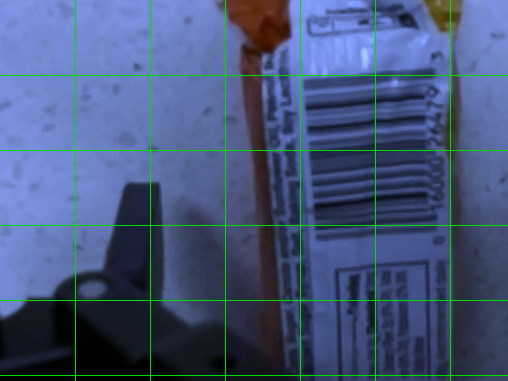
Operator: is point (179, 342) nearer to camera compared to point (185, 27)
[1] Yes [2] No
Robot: [1]
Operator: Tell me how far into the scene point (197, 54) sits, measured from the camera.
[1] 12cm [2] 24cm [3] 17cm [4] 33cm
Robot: [3]
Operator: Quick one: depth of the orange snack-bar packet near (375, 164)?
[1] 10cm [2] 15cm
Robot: [2]
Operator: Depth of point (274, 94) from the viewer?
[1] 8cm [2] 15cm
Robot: [2]
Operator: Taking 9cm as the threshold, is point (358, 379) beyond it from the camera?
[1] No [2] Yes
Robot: [2]
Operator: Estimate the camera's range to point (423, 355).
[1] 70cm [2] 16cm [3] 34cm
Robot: [2]
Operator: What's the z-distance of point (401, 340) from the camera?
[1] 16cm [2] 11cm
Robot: [1]
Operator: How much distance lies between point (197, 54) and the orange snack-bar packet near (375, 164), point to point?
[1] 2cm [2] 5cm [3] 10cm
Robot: [2]
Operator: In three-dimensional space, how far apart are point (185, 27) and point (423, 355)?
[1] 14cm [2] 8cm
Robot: [2]
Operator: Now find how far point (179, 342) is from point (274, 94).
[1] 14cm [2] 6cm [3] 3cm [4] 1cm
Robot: [2]
